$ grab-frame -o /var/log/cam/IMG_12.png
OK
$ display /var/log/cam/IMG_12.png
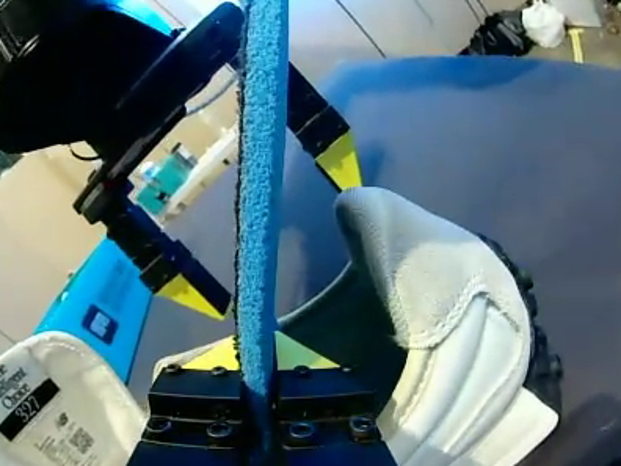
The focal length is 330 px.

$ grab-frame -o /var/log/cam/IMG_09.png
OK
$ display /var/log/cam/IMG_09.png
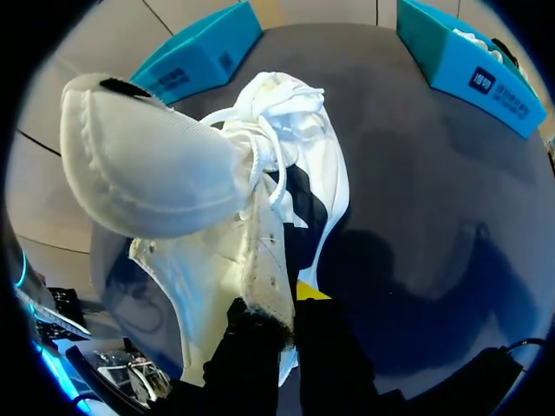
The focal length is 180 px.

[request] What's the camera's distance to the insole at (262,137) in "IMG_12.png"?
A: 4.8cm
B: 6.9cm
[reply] B: 6.9cm
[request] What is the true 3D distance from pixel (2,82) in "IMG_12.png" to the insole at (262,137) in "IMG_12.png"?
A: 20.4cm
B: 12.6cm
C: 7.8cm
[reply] C: 7.8cm
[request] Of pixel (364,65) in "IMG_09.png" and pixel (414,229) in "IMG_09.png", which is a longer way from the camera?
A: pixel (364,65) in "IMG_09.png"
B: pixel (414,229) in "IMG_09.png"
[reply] A: pixel (364,65) in "IMG_09.png"
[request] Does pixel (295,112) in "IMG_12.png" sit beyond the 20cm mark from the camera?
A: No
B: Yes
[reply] A: No
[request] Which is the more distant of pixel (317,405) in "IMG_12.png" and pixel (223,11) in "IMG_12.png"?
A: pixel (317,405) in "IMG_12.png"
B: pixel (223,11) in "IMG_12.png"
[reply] B: pixel (223,11) in "IMG_12.png"
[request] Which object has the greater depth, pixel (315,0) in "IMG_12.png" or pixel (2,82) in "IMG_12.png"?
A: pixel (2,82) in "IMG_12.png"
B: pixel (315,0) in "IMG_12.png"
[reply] B: pixel (315,0) in "IMG_12.png"
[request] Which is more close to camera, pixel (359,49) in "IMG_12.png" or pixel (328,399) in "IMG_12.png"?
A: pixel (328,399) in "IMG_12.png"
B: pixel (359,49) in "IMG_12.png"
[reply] A: pixel (328,399) in "IMG_12.png"
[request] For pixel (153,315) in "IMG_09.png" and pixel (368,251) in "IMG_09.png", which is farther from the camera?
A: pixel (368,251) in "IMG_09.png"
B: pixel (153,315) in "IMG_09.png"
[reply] B: pixel (153,315) in "IMG_09.png"
